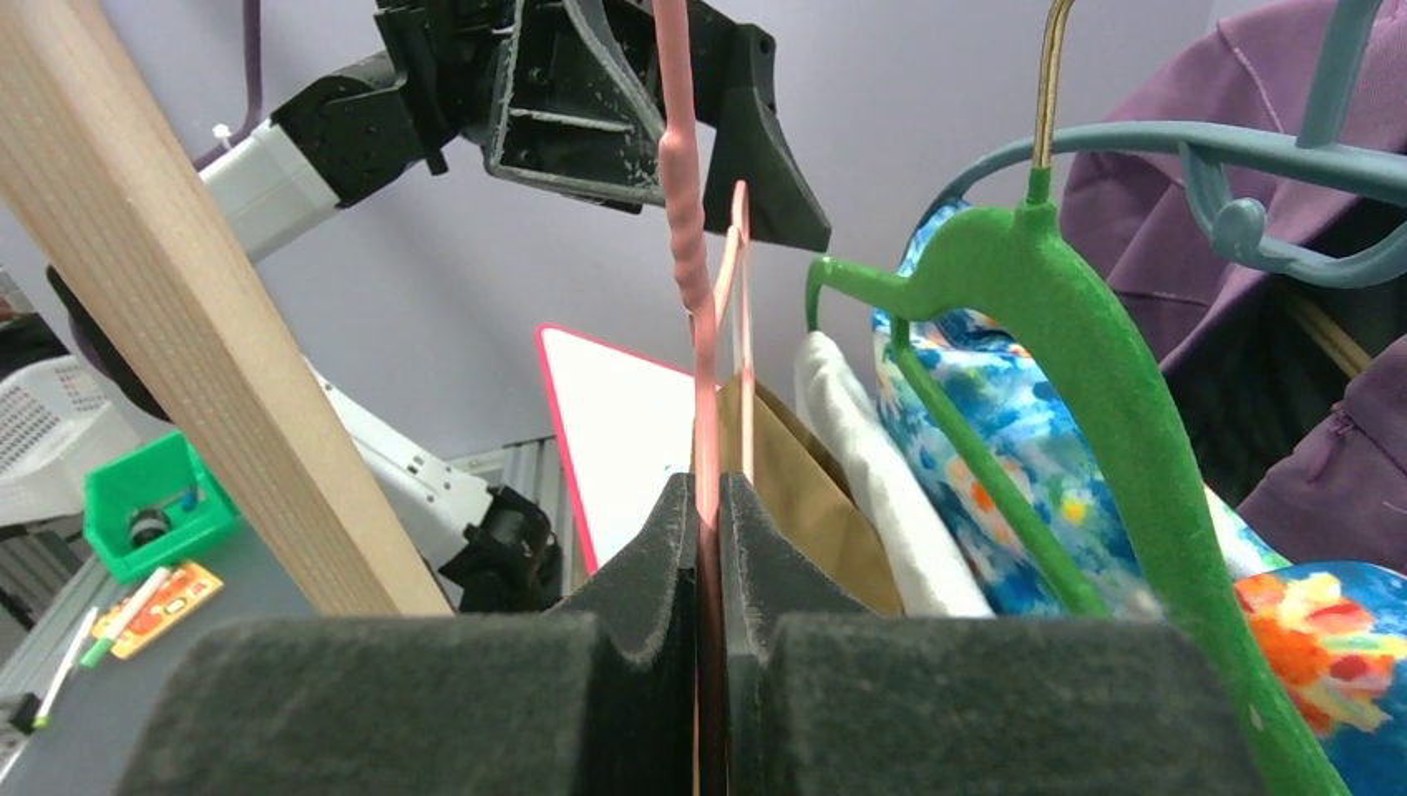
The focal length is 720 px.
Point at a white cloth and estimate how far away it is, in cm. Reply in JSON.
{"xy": [939, 592], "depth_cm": 21.3}
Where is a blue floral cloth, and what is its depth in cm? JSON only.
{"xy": [979, 364], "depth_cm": 24.9}
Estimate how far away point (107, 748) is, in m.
0.634
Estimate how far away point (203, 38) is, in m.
0.643
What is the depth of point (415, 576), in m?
0.144
